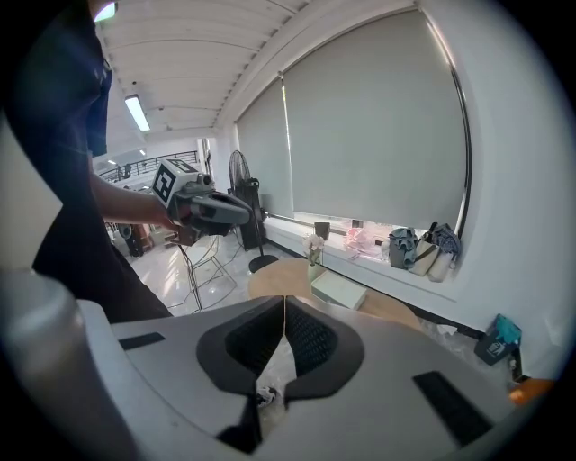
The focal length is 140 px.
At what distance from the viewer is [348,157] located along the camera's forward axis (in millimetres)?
1140

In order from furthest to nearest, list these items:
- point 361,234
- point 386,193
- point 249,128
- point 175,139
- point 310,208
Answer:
point 175,139 > point 249,128 > point 310,208 > point 361,234 > point 386,193

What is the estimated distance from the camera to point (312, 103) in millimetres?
1178

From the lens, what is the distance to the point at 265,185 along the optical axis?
7.792 feet

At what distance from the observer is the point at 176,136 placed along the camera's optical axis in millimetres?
2603

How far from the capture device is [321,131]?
1.245 m

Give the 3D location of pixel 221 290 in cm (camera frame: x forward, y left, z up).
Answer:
(140.2, 74.3, -71.4)

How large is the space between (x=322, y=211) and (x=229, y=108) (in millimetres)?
2941

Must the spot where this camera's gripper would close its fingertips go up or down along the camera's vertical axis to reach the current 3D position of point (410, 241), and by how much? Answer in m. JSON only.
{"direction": "down", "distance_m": 0.040}

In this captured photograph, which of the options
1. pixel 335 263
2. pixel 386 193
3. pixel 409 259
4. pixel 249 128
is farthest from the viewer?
pixel 249 128

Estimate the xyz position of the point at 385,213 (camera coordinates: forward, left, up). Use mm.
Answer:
(1051, -882, 129)

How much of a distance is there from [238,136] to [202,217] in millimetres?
3377

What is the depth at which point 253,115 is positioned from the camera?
6.698ft

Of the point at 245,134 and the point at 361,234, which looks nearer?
the point at 361,234

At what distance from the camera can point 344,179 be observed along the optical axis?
125.3cm

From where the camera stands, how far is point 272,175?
212.6 cm

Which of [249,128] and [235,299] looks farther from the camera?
[249,128]

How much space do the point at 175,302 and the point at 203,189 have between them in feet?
5.694

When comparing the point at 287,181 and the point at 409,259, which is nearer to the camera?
the point at 409,259

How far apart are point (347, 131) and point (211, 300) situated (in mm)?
2182

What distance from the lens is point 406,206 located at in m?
0.898

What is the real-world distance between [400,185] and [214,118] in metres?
4.190

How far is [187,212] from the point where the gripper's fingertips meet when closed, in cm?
20.5

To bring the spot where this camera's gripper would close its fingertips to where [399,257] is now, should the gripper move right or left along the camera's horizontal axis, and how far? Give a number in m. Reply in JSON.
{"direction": "right", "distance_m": 0.838}

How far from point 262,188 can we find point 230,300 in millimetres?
1952

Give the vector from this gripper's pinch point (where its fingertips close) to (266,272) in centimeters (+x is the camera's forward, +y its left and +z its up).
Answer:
(84.5, 13.5, -26.5)

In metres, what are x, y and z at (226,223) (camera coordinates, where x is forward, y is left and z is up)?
(0.241, 0.112, 0.009)
